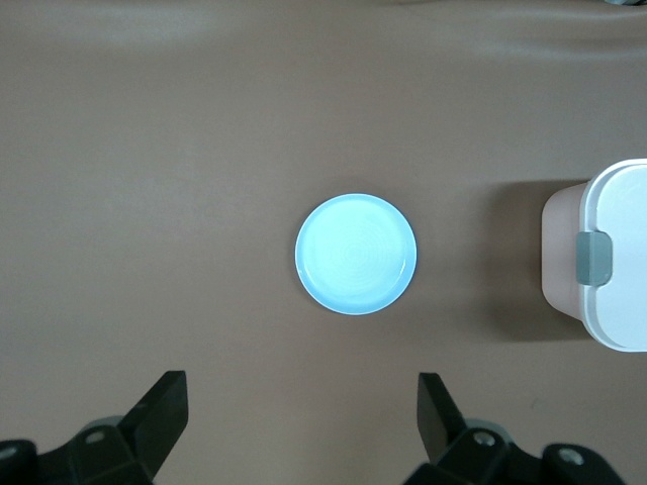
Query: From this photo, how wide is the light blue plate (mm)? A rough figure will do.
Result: 187 millimeters
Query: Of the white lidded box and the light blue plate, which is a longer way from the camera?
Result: the light blue plate
